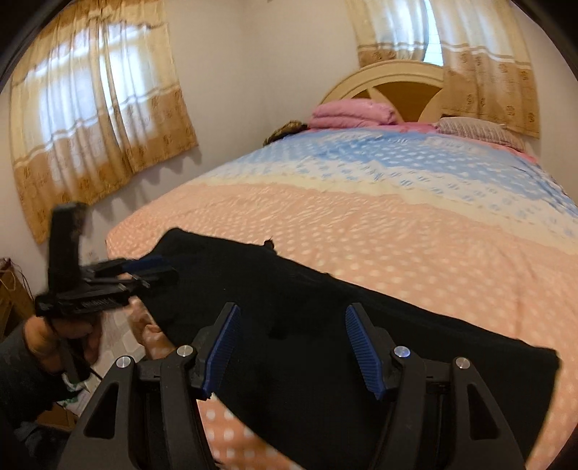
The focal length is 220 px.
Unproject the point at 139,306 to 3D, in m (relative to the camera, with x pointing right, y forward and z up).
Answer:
(-0.237, 0.279, -0.089)

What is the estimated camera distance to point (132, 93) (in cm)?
101.6

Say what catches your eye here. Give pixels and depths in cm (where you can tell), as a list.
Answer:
- curtains (101, 108)
- pink blanket (354, 112): 127.5 cm
- headboard (397, 83): 124.2 cm
- pillow (477, 130)

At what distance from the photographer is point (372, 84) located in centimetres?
137.5

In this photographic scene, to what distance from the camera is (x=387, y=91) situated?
1.34m

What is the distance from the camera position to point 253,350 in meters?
0.17

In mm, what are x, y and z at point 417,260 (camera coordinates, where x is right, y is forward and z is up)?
(146, 230, -13)

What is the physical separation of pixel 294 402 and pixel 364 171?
54.4 cm

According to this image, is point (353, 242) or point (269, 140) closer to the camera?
point (353, 242)

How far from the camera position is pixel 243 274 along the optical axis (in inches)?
9.68

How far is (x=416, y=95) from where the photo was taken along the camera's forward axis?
1.22m

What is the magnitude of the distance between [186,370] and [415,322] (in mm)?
156

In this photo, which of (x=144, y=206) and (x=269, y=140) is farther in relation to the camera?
(x=269, y=140)

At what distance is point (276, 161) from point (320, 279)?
2.316 ft

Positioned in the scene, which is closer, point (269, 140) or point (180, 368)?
point (180, 368)

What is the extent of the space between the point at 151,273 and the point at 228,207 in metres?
0.33

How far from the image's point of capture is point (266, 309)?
0.666 feet

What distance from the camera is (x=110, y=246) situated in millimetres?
513
